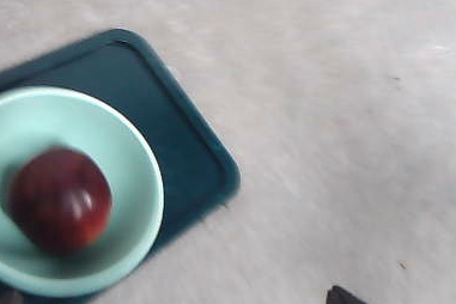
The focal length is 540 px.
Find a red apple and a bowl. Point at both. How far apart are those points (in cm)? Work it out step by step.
Red apple: pixel (60, 194), depth: about 30.5 cm
Bowl: pixel (19, 122), depth: about 33.4 cm
Difference across the image: about 5.3 cm
Depth difference = 33.4 - 30.5 = 2.9 cm
Distance = sqrt(difference across the image^2 + depth difference^2) = sqrt(5.3^2 + 2.9^2) = 6.0 cm
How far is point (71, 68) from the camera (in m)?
0.409
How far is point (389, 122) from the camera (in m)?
0.523
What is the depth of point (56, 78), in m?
0.401
